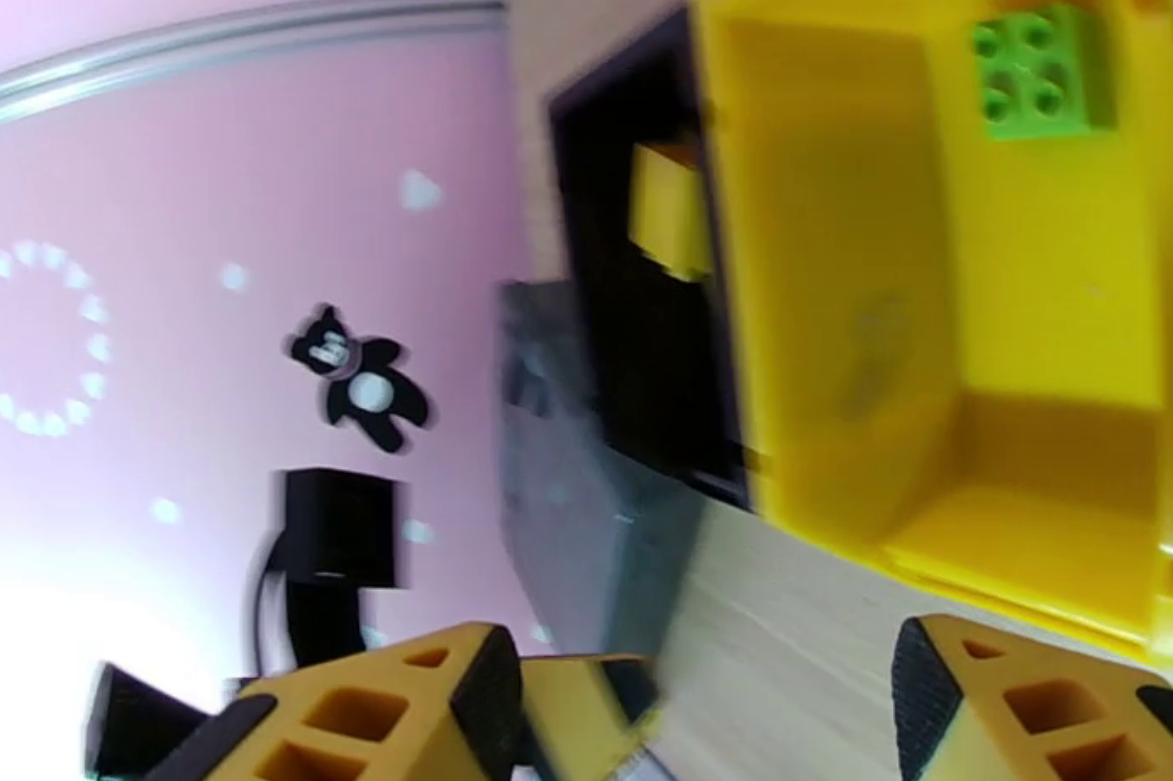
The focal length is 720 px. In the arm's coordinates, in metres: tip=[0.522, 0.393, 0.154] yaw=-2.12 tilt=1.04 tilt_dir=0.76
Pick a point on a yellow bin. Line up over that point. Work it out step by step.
Yellow bin: at (1046, 566)
Spot straight below the gripper: (1144, 420)
Error right in the picture ≈ -0.006 m
Error up in the picture ≈ -0.034 m
Picture right, in the arm's axes = (cos(yaw), sin(yaw)) = (cos(-2.12), sin(-2.12)) = (-0.522, -0.853)
Picture up, in the arm's axes = (-sin(yaw), cos(yaw)) = (0.853, -0.522)
Move = error right × picture right + error up × picture up = -0.006 × (-0.522, -0.853) + (-0.034) × (0.853, -0.522) = (-0.026, 0.023) m
Goal = tip + move = (0.522, 0.393) + (-0.026, 0.023) = (0.496, 0.416) m
Distance to move = √((-0.026)² + 0.023²) = 0.035 m
Lined up to begin with (within 0.02 m)? 0.035 ≥ 0.02, so no
